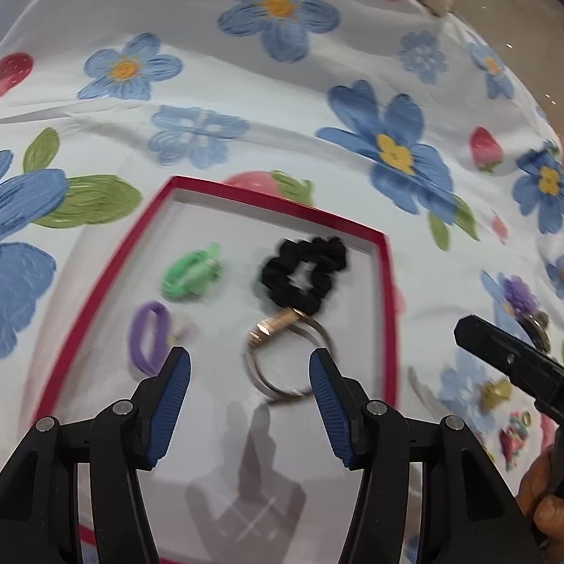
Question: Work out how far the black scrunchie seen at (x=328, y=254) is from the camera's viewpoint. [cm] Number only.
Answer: 21.5

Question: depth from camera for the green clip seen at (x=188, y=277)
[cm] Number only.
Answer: 19.7

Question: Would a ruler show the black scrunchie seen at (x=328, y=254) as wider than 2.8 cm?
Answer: Yes.

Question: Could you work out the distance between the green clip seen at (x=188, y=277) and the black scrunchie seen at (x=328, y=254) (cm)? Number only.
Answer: 11.0

